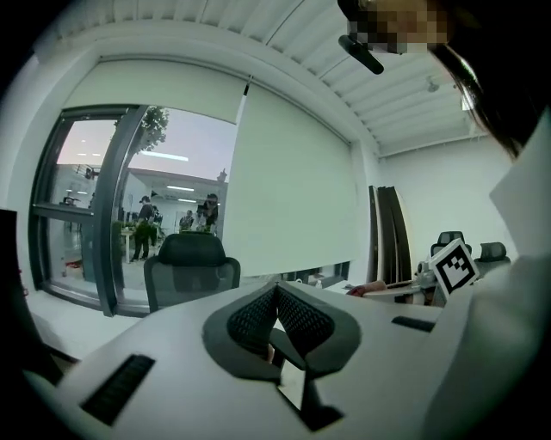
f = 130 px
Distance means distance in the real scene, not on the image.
Input: How far is the spot at (327, 176) from the spot at (353, 198)?
Output: 0.66 meters
Input: Range to the spot at (155, 242)?
Output: 0.68 meters
Input: camera to the spot at (287, 137) distance pls
Output: 1.14 meters
Input: does the camera sit more than 2.6 meters from the spot at (315, 106)
Output: no
Input: Am I right that the spot at (327, 176) is closer to the camera than the spot at (281, 196), or not?
Output: no
Input: Which is further off, the spot at (353, 198) or the spot at (306, 161)?
Output: the spot at (353, 198)
Input: Please compute the straight-line distance between the spot at (315, 106) and the spot at (306, 161).
Output: 0.87 meters
